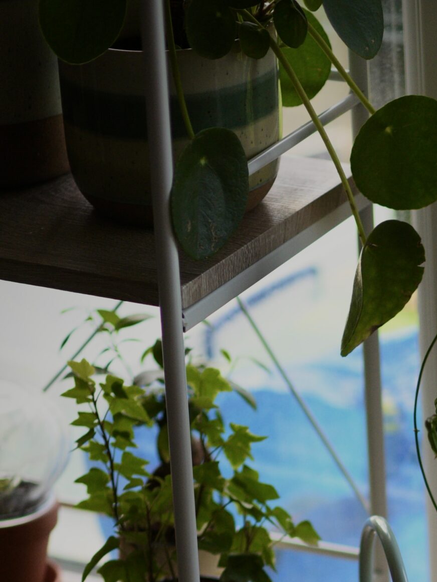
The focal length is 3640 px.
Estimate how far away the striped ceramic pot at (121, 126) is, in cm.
231.1
